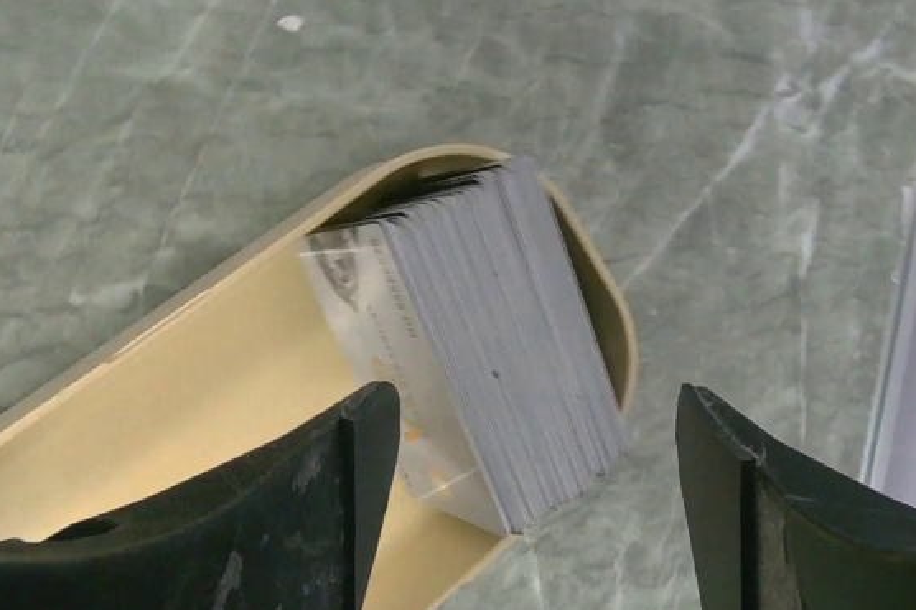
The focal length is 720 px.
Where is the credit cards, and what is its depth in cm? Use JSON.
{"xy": [485, 330], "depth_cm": 17.2}
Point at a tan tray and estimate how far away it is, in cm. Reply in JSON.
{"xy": [183, 411], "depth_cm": 18.9}
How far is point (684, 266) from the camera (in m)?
0.266
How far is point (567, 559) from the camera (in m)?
0.259
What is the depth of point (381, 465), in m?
0.138
